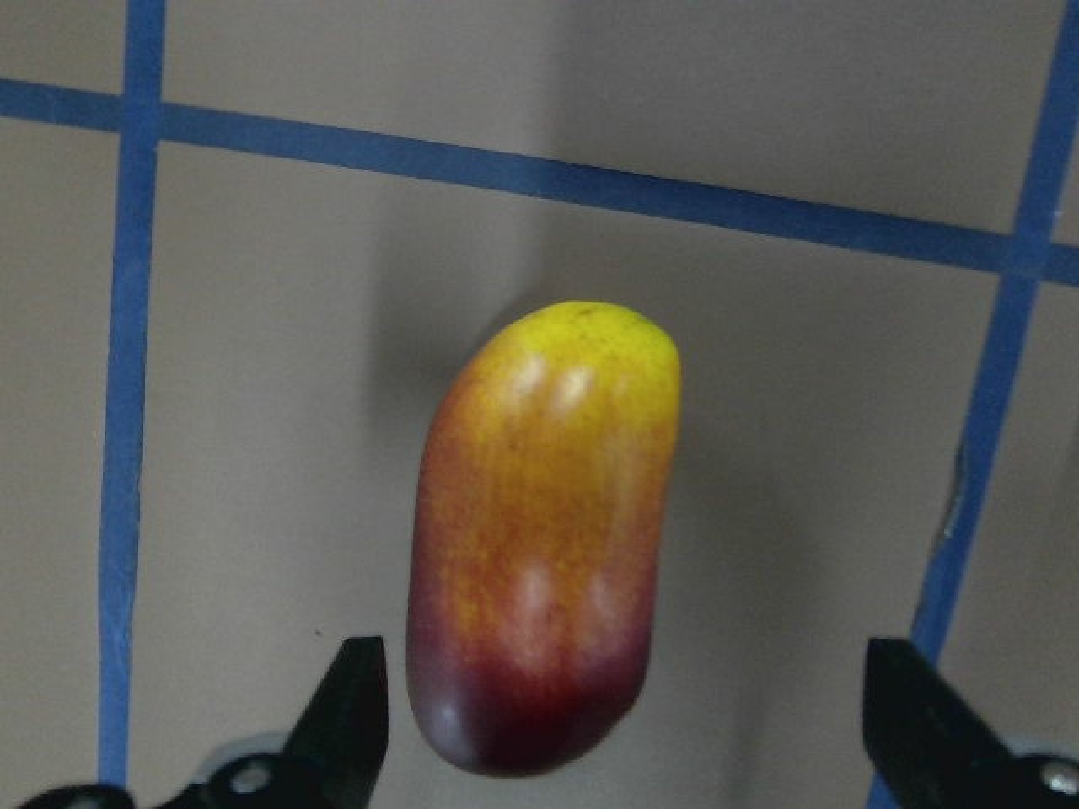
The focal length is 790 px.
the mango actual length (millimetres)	112
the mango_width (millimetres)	56
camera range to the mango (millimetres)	167
